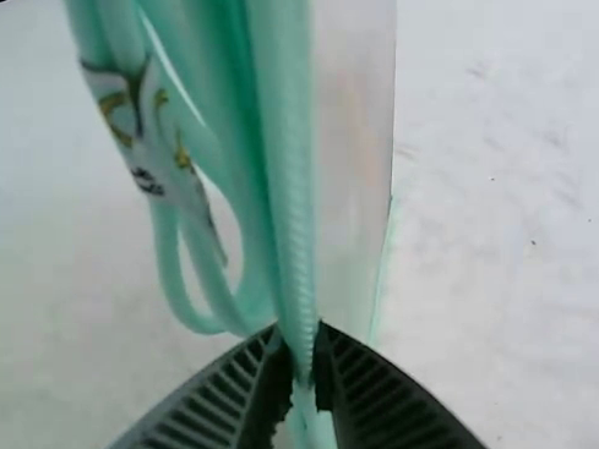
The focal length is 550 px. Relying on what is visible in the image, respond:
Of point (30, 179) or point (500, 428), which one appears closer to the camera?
point (500, 428)

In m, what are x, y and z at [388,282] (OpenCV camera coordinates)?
(0.036, 0.023, 0.223)

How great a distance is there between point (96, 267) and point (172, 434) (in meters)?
0.172

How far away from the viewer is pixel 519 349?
0.195 m

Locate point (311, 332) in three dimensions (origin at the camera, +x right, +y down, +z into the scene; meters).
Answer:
(0.003, 0.025, 0.126)

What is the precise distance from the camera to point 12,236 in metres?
0.264

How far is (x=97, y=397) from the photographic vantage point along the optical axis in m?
0.208

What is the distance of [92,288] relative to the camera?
0.238m

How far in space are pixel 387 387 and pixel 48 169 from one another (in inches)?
9.55

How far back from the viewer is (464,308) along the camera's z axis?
0.686 feet

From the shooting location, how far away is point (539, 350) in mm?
193

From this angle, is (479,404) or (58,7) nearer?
(479,404)

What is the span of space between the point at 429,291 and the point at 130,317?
12.0 centimetres

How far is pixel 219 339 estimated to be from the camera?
0.690 feet

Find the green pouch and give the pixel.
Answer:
(292, 176)

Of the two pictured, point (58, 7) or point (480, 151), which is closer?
point (480, 151)

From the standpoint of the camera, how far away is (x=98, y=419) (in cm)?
20.3

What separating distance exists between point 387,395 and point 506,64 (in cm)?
24.3
